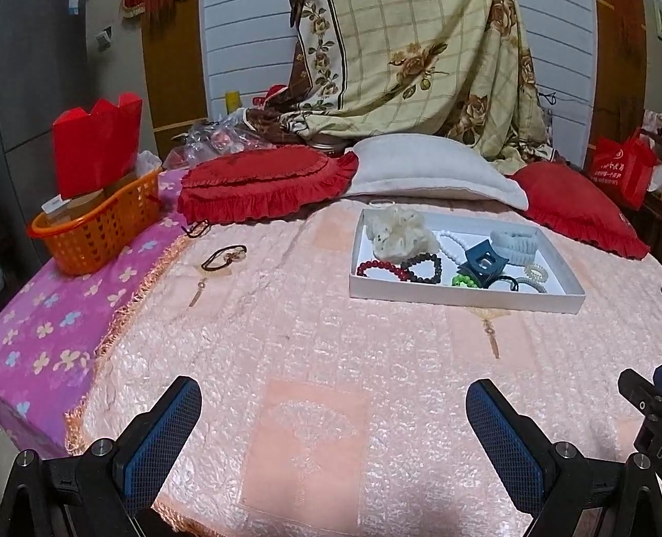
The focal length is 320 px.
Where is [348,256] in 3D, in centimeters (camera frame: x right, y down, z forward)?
(2.6, -1.8, 47.7)

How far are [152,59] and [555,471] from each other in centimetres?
175.9

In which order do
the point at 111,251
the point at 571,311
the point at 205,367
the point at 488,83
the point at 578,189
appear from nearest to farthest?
the point at 205,367 → the point at 571,311 → the point at 111,251 → the point at 578,189 → the point at 488,83

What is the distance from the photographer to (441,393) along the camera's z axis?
27.3 centimetres

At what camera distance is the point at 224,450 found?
0.228 m

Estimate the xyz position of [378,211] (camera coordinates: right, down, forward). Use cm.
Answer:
(8.0, -9.8, 53.1)

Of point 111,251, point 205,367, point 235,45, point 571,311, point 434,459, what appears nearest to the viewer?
point 434,459

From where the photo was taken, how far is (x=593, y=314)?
34.4 cm

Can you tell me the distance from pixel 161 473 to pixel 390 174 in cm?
63.0

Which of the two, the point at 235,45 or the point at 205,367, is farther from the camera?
the point at 235,45

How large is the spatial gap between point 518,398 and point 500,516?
0.410 feet

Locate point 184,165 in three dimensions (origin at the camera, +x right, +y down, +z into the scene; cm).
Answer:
(-49.8, -36.2, 97.1)

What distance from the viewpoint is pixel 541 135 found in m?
0.995

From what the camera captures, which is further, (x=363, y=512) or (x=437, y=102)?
(x=437, y=102)

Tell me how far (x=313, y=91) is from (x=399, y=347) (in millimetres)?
1098

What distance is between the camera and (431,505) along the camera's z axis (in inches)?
7.25

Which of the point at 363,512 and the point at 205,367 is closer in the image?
the point at 363,512

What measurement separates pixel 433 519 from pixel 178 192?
84.4cm

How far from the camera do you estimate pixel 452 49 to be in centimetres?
87.0

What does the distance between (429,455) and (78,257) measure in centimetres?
62.7

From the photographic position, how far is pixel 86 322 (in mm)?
372

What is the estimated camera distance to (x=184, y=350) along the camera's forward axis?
327mm

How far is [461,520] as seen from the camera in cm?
16.9
